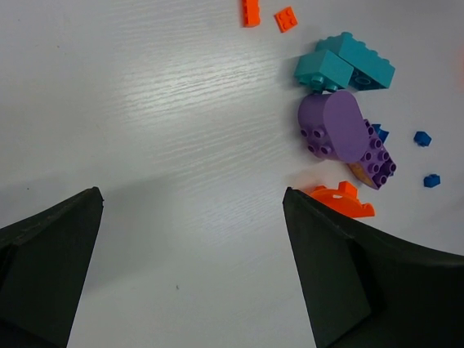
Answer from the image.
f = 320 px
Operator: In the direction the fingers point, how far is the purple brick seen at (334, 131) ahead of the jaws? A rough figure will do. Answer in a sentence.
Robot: The fingertips would draw level with the purple brick seen at (334, 131) after a forward move of 4 in.
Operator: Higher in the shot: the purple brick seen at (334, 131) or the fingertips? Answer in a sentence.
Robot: The purple brick seen at (334, 131) is higher in the shot.
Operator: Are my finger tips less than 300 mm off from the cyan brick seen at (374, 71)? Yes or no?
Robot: Yes.
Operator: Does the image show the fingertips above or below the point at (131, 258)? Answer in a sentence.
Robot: In the image, the fingertips are above the point at (131, 258).
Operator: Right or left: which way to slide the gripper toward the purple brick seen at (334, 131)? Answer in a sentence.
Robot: With respect to the fingers, the purple brick seen at (334, 131) is located on the right.
